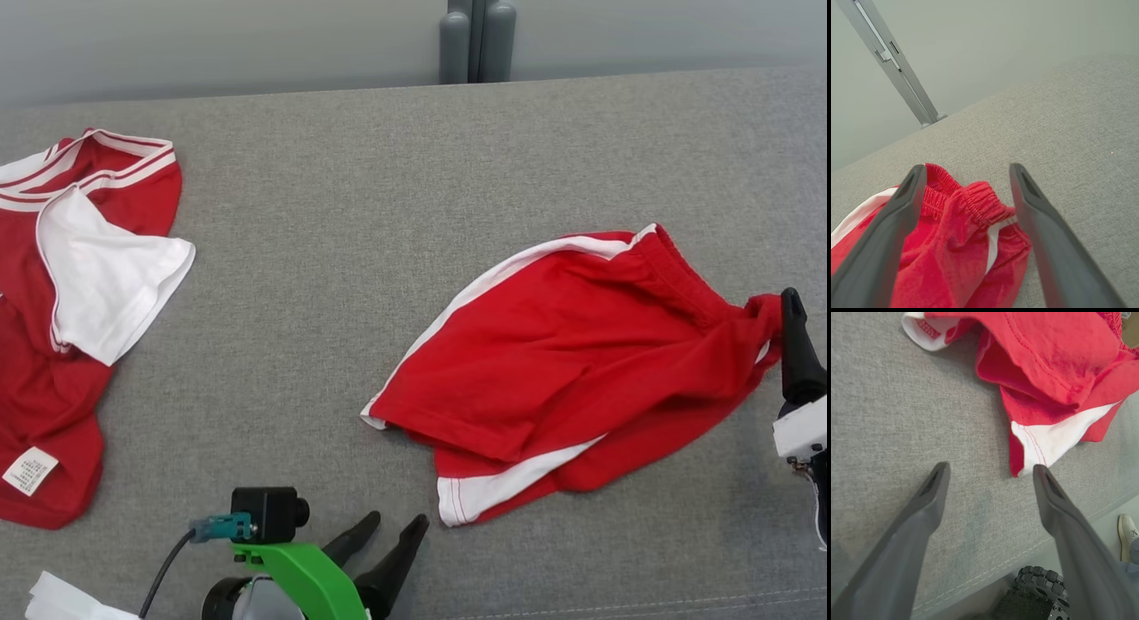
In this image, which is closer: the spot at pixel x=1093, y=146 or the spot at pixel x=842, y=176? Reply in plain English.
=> Should be the spot at pixel x=1093, y=146.
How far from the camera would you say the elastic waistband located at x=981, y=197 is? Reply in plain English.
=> Its depth is about 13.1 cm.
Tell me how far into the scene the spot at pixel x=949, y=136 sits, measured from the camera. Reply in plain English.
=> It's 34.1 cm away.
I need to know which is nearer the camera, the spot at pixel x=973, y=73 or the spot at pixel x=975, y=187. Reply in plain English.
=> It's the spot at pixel x=975, y=187.
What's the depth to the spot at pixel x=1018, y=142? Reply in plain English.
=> Looks like 26.8 cm.
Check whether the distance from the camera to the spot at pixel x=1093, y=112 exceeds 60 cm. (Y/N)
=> N.
